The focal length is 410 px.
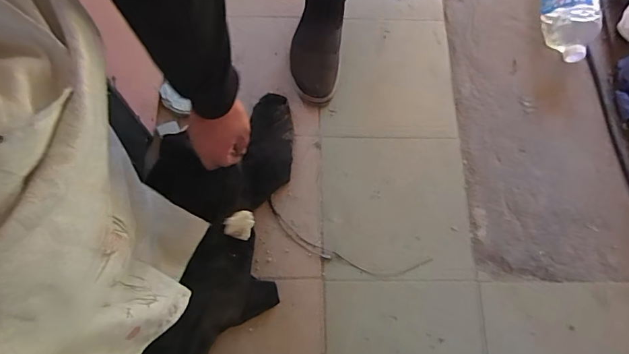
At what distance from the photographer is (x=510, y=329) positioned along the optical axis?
0.781 m

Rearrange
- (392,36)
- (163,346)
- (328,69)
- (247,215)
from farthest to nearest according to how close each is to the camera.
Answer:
(392,36), (328,69), (247,215), (163,346)

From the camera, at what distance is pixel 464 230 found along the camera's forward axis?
833 millimetres

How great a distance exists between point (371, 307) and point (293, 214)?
0.234m

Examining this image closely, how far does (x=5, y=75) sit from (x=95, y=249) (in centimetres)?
17.9

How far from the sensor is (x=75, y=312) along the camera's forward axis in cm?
35.7

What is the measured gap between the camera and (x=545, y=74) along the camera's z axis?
0.949 meters

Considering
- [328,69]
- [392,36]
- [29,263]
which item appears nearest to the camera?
[29,263]

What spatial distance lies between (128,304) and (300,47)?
2.082 feet

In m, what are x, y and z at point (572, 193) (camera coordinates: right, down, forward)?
(0.529, 0.036, 0.865)

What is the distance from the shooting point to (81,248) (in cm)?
35.0

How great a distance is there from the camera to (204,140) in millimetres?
624

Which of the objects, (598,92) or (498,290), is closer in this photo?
(498,290)

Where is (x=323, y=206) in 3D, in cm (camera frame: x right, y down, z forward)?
(1.7, 6.2, 82.8)

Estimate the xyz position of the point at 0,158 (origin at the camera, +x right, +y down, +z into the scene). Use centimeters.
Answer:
(-20.0, -1.1, 24.9)

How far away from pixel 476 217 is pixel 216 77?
1.979 feet

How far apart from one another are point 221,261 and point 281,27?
558 mm

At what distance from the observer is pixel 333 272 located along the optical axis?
79.0cm

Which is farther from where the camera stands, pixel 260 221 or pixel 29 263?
pixel 260 221

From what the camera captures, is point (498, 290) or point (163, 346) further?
point (498, 290)

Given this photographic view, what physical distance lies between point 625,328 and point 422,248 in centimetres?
41.1

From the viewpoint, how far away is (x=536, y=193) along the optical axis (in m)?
0.856

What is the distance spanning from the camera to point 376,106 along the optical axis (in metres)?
0.919
